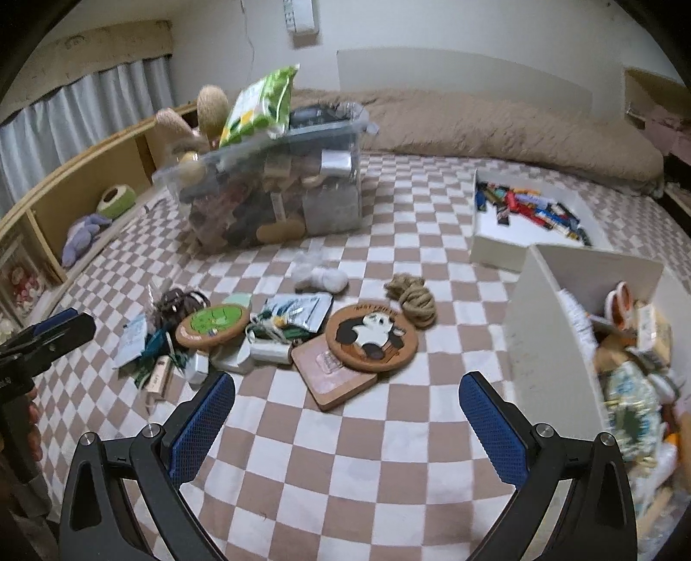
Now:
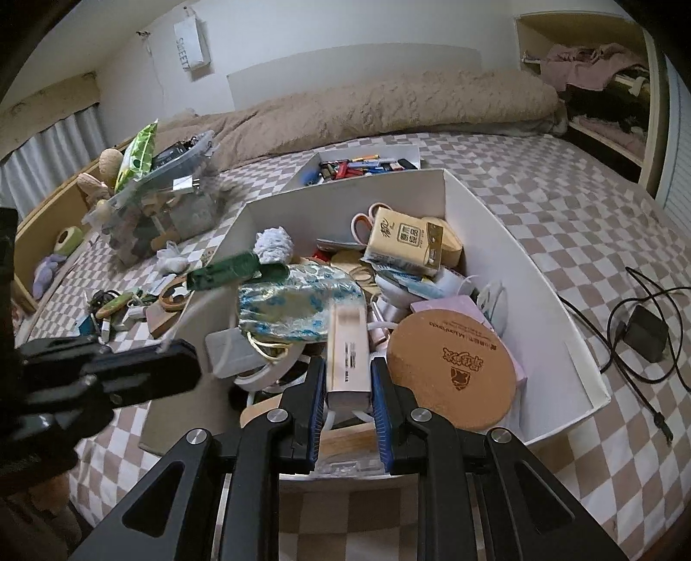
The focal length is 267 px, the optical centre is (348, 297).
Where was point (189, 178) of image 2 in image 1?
[347, 157]
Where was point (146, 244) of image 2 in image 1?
[248, 228]
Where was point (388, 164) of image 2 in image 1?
[550, 206]
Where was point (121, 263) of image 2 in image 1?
[198, 246]
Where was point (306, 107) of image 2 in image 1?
[439, 109]
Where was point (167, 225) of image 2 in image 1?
[290, 210]
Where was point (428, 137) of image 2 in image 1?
[560, 178]
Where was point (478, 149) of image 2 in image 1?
[608, 206]
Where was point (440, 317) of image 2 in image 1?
out of view
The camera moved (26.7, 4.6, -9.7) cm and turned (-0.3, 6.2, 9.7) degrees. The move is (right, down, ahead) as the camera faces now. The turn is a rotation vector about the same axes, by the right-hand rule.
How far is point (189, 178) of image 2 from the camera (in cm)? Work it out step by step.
Match in image 1: (347, 157)
Lens distortion: too large to triangulate
Depth by eye ~ 46.4 cm
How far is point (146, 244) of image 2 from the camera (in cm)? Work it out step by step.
Match in image 1: (248, 228)
Lens distortion: too large to triangulate
Depth by eye ~ 52.4 cm
